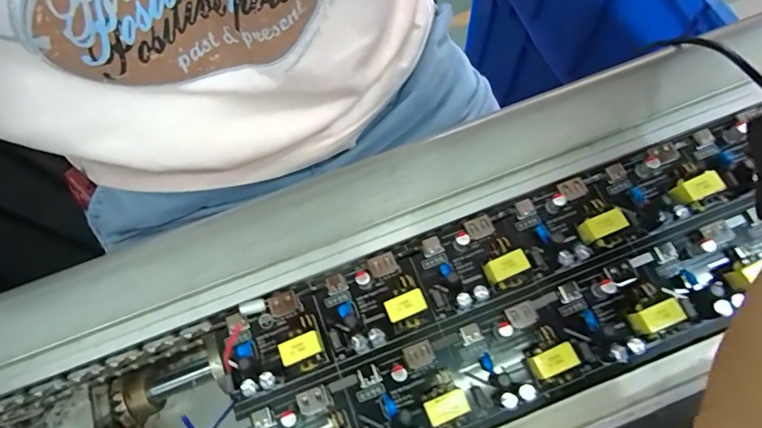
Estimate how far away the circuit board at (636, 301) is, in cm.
21.2
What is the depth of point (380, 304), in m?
0.210
